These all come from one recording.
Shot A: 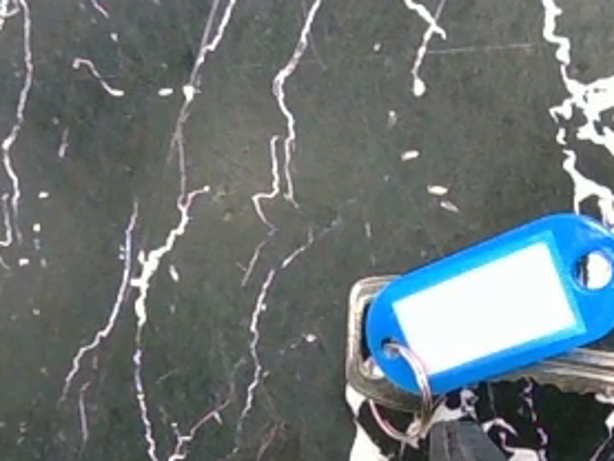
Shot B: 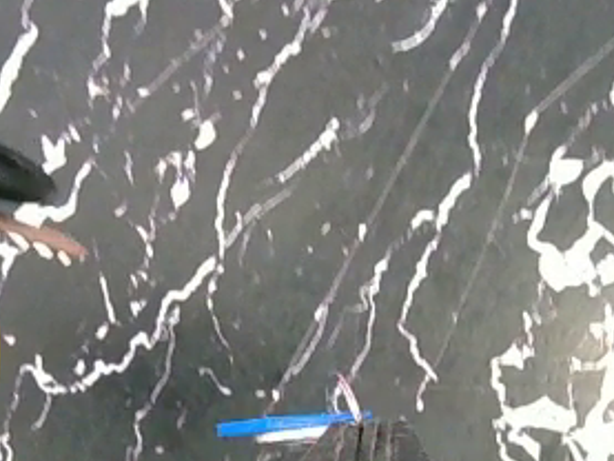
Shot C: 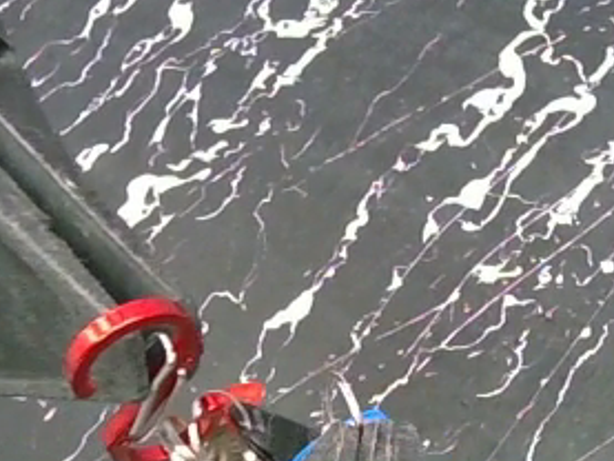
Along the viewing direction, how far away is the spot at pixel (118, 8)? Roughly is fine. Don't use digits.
Sixty-one centimetres
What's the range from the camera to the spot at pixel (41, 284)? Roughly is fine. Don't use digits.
Sixteen centimetres
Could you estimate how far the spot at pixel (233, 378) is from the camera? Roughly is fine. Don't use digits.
Forty-three centimetres
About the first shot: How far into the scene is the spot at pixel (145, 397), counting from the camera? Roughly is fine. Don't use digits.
Nineteen centimetres
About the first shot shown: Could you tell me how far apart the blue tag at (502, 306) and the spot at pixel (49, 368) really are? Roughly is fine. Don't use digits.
Eleven centimetres
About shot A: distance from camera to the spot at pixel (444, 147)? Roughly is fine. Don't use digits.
Fifteen centimetres
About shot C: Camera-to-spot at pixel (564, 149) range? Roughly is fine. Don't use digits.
Forty-four centimetres
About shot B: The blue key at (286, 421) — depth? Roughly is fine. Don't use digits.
Twenty-seven centimetres
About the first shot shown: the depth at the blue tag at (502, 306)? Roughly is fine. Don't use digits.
Fourteen centimetres
